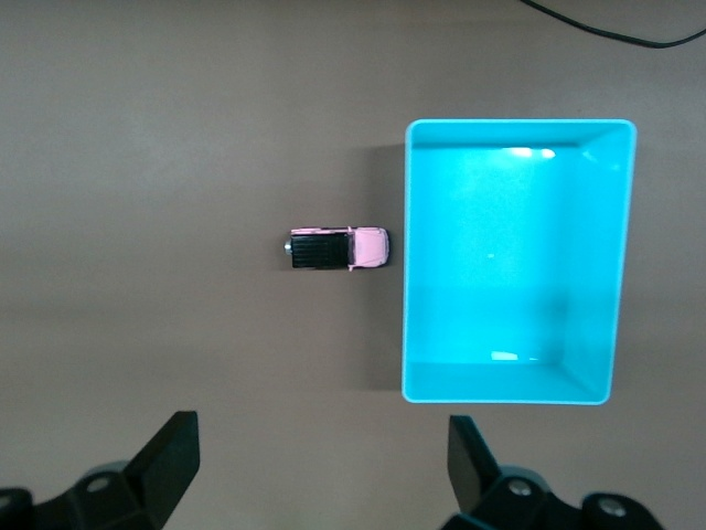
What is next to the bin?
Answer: a pink and black toy car
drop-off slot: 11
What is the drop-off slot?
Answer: 11
How far forward until the jaws are level with the pink jeep toy at [337, 248]? A rough figure will do. Reply in plain English.
Answer: The forward offset of the pink jeep toy at [337, 248] from the gripper's fingertips along the approach axis is 38 centimeters.
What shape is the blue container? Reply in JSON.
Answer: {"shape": "rectangular"}
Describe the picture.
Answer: A small pink toy car with a black top sits beside an empty bright blue plastic bin on a grey surface, with black gripper fingers at the bottom and a dark cable at the top right.
